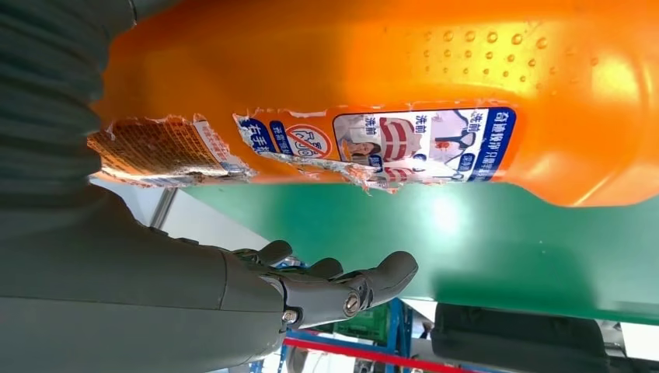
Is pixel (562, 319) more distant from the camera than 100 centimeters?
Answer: nope
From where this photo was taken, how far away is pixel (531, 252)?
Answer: about 0.328 meters
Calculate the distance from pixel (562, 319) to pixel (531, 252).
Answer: about 0.288 meters
